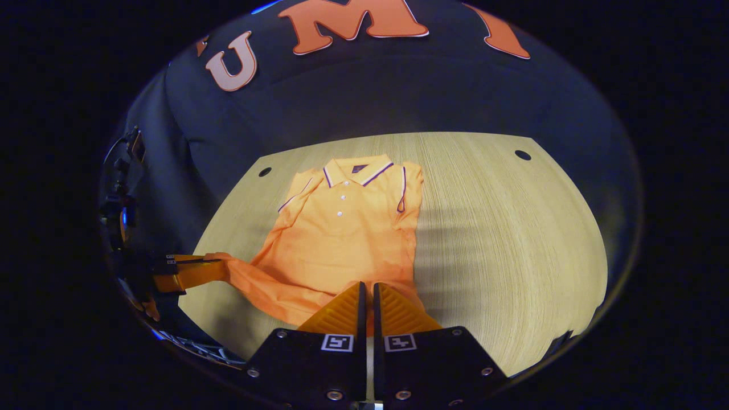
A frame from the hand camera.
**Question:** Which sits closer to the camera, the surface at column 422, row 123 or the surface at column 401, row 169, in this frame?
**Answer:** the surface at column 401, row 169

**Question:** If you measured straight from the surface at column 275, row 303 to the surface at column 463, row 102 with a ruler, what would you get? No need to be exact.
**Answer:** 66 centimeters

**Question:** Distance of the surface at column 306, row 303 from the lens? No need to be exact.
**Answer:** 18 centimeters

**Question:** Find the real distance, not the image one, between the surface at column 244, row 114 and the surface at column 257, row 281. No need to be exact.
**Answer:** 66 centimeters

